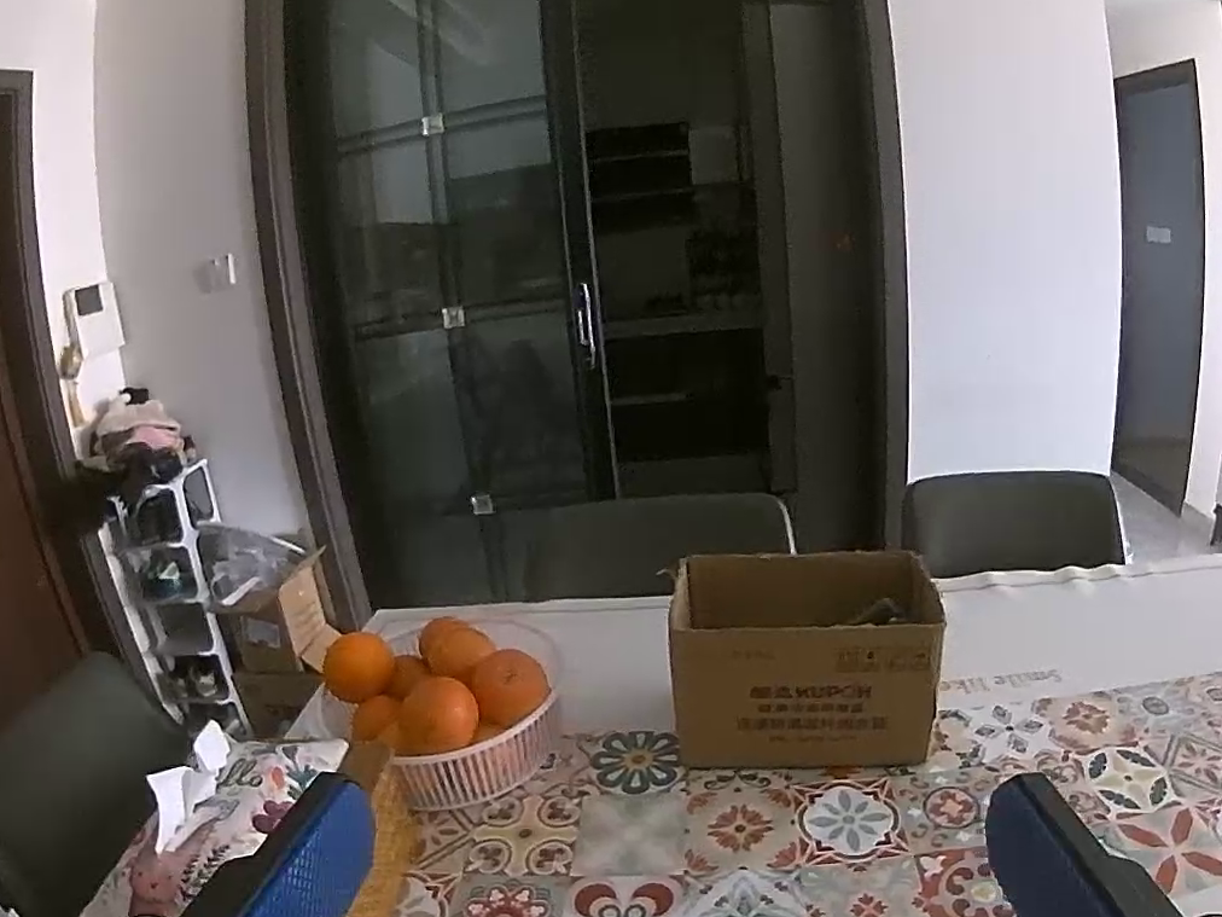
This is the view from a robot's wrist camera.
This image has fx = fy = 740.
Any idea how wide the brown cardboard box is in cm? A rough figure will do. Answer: About 23 centimetres.
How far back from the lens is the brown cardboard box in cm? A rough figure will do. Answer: About 60 centimetres.
